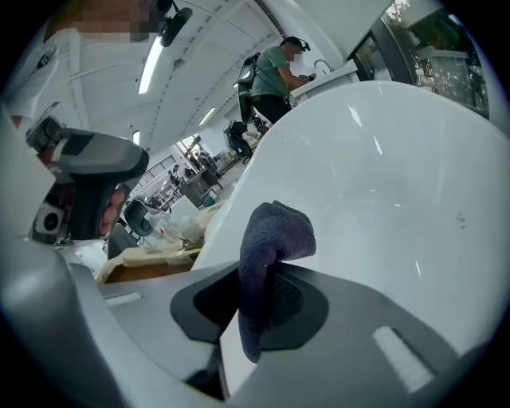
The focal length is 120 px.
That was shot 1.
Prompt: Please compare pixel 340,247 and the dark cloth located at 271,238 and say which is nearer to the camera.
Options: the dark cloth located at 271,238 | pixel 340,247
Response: the dark cloth located at 271,238

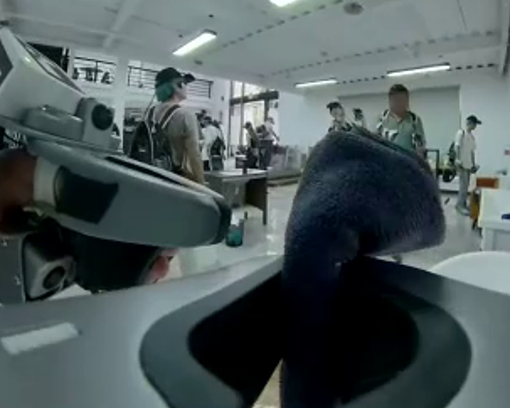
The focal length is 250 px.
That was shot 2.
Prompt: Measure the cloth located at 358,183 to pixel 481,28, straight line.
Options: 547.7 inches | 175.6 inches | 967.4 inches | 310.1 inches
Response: 175.6 inches

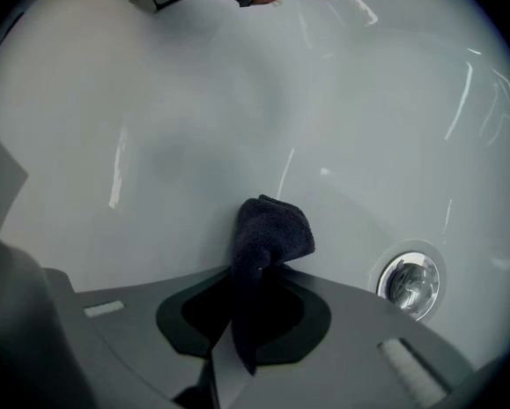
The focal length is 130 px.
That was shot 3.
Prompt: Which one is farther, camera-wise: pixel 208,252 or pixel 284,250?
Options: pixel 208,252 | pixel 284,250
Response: pixel 208,252

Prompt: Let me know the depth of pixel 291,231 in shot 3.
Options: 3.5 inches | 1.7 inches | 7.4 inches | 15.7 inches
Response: 3.5 inches

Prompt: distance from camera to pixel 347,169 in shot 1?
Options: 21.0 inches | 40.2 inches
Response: 21.0 inches

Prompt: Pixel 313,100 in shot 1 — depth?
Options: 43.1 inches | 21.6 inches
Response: 21.6 inches

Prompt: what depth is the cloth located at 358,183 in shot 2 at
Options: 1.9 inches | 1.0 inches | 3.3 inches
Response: 3.3 inches

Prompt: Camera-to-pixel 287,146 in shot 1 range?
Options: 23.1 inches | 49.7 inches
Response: 23.1 inches

